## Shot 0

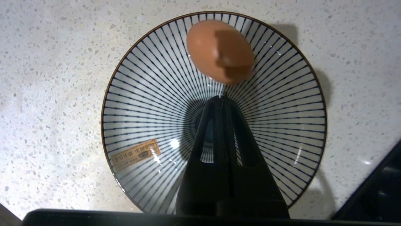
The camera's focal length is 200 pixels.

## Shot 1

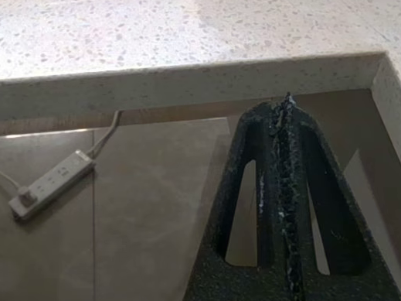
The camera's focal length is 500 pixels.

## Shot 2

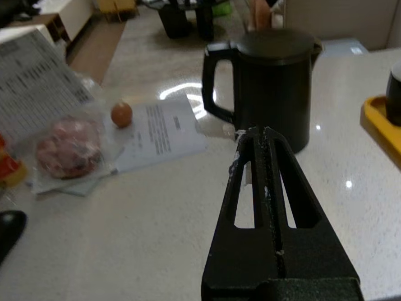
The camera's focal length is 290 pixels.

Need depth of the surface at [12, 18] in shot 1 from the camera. approx. 32.4 cm
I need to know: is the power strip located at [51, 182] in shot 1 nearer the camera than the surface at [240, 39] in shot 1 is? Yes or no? no
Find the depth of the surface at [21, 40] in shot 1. approx. 31.3 cm
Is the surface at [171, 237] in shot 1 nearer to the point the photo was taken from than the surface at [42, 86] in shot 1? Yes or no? no
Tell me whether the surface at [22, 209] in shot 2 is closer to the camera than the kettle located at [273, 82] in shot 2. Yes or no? no
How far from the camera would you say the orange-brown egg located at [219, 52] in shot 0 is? approx. 15.0 cm
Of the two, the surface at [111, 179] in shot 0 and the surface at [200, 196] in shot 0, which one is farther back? the surface at [111, 179] in shot 0
